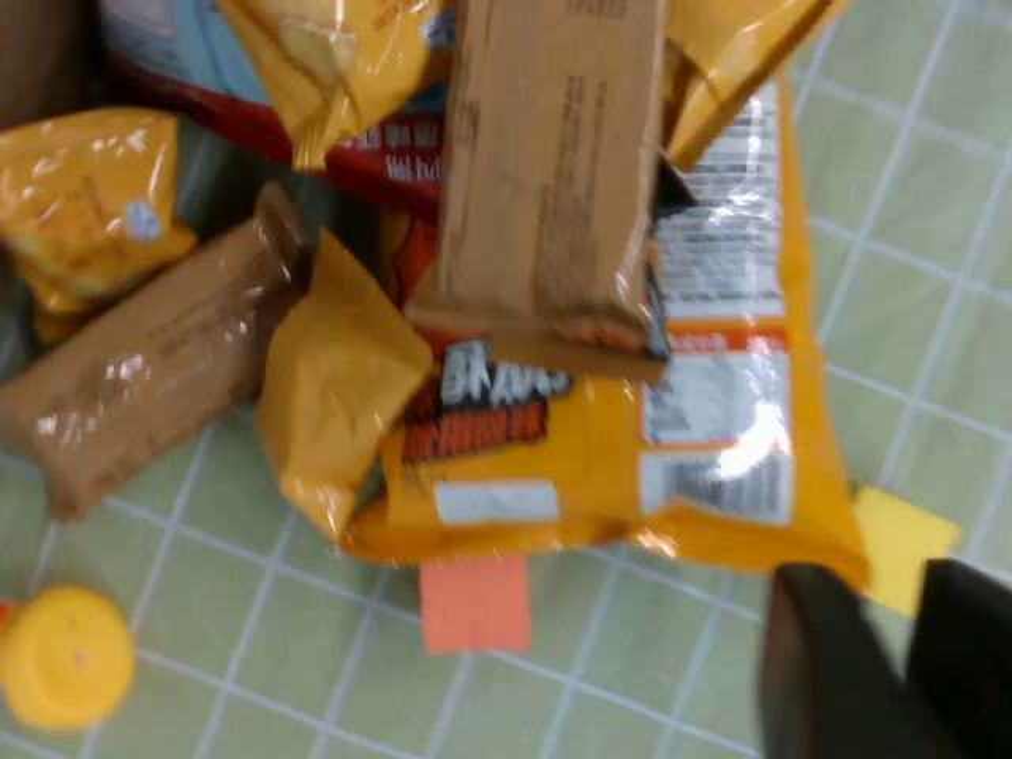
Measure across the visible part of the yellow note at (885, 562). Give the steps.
Actual size ≈ 3.8 cm
Edges: (870, 598), (911, 505)
Size in pixels = √((911 - 870)² + (598 - 505)²) = 102 px
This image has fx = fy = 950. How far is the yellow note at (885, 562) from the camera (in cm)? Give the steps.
Distance from the camera = focal length · actual size / size in pixels = 950 · 3.8 / 102 = 35.4 cm
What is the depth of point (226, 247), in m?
0.316
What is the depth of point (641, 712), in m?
0.365
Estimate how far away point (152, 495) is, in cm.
34.9
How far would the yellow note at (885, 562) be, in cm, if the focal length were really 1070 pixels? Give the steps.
Distance from the camera = focal length · actual size / size in pixels = 1070 · 3.8 / 102 = 39.9 cm
